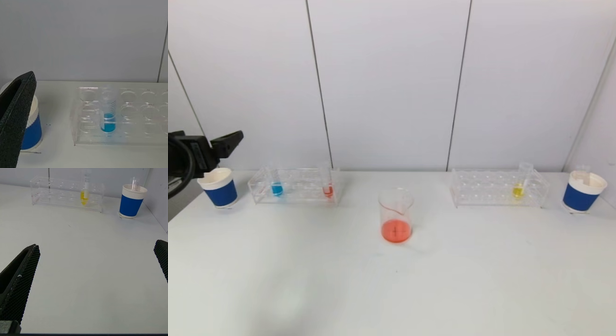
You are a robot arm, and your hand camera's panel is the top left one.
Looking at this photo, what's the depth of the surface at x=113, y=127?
43.1 cm
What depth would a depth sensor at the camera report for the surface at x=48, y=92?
55.3 cm
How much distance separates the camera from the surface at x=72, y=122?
43.7 cm
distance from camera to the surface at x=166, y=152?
40.3 cm
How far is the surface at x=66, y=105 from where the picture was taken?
51.5 cm
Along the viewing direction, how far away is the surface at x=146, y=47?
47.1 cm
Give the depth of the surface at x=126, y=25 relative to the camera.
44.2 cm
